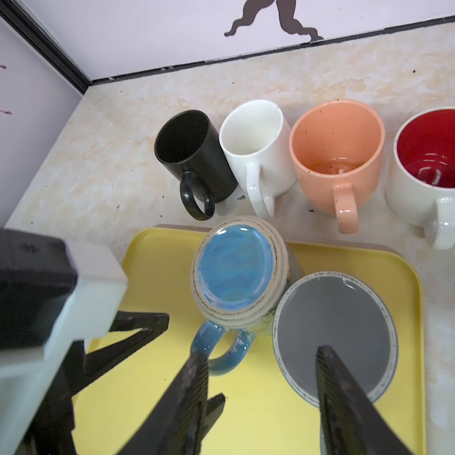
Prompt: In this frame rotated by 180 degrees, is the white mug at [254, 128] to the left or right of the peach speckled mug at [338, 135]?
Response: Right

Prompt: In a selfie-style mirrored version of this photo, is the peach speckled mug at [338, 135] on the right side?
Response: No

